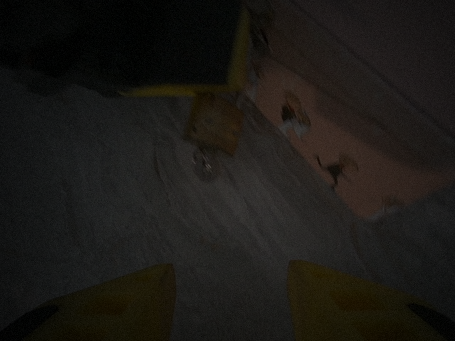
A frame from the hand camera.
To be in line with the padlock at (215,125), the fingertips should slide 0.8 cm to the left.
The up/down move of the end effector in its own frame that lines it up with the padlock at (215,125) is 3.5 cm up.
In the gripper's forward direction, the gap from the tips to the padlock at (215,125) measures 5.8 cm.
